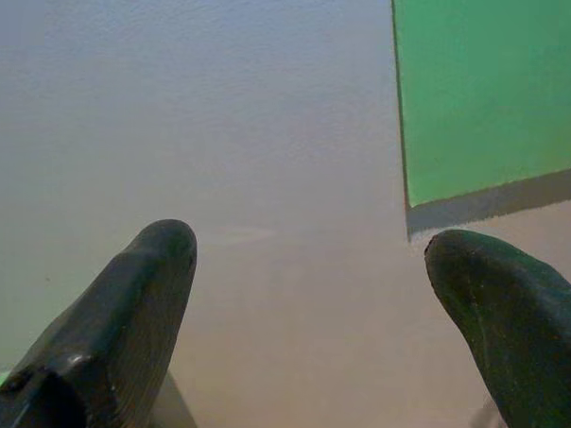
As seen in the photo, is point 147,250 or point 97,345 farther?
point 147,250

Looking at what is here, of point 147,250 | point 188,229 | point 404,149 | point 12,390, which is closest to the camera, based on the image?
point 12,390

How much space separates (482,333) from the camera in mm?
81

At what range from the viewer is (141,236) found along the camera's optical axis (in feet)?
0.284

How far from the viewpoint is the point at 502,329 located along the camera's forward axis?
0.074 m

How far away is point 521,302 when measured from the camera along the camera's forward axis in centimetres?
6.7

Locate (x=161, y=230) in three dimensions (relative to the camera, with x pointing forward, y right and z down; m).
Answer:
(0.090, -0.029, 0.004)

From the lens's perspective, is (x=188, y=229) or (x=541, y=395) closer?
(x=541, y=395)

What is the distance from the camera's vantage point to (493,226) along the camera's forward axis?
1.138 feet

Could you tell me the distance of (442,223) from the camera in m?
0.341

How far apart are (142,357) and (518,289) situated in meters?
0.068

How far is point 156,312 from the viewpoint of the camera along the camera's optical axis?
0.073 meters

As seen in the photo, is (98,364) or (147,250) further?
(147,250)

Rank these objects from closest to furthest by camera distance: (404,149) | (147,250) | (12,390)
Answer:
(12,390)
(147,250)
(404,149)

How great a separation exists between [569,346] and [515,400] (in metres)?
0.020

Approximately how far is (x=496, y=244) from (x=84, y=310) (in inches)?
3.14

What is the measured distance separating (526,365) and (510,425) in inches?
0.62

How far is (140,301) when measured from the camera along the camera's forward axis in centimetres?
6.6

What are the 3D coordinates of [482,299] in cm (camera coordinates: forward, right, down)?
(8.0, 4.1, 1.8)

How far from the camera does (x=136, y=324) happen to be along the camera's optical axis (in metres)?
0.065

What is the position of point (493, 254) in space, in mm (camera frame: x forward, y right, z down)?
(77, 42, 8)
